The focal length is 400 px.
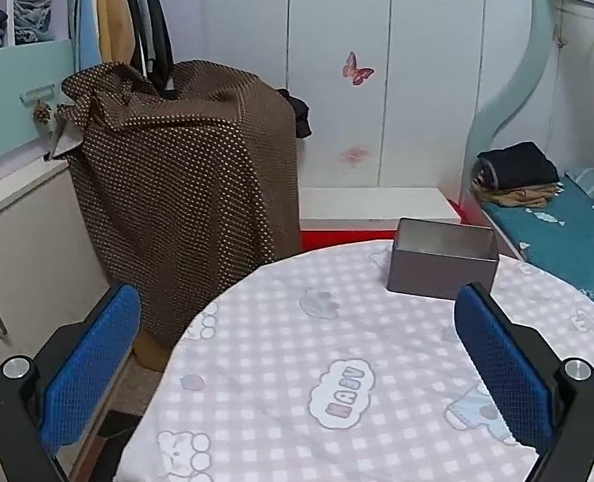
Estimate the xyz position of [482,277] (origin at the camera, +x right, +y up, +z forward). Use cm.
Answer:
(23.9, -5.4, 47.5)

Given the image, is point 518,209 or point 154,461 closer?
point 154,461

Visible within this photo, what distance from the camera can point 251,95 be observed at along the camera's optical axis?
3.298 ft

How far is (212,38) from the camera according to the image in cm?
138.3

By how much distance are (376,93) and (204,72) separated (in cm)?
67.8

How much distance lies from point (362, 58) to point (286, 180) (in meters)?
0.651

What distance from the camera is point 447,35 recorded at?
1.337m

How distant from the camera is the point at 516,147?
55.86 inches

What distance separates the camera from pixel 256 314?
0.494m

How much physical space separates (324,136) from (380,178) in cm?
30.5

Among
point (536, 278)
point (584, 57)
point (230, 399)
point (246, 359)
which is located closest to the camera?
point (230, 399)

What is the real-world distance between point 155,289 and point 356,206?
809 millimetres

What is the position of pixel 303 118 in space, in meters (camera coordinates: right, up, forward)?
(0.024, 0.445, 1.404)

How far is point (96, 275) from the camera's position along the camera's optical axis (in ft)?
3.302

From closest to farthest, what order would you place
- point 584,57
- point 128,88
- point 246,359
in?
1. point 246,359
2. point 128,88
3. point 584,57

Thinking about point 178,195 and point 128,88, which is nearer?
point 178,195

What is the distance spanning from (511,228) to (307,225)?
72.4 centimetres

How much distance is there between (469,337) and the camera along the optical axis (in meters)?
0.106

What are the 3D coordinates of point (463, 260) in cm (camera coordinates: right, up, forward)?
(20.9, -3.0, 47.2)

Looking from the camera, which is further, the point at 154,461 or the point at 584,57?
the point at 584,57

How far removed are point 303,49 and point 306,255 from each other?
1093mm

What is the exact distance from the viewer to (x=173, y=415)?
1.153 feet

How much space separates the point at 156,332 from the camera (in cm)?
112.5
